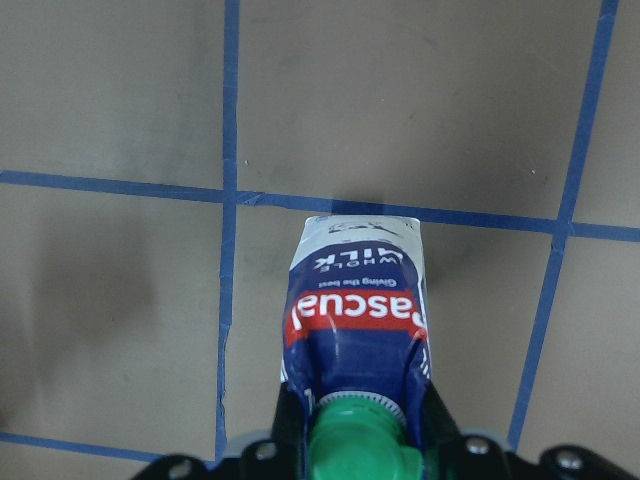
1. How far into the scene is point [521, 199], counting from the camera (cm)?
That's 32.0 cm.
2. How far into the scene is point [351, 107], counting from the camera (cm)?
That's 31.4 cm.
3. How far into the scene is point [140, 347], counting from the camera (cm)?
That's 37.7 cm.
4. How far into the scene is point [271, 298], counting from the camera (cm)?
That's 35.6 cm.
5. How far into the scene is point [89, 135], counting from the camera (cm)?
That's 33.4 cm.
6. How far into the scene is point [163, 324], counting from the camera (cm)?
That's 37.0 cm.
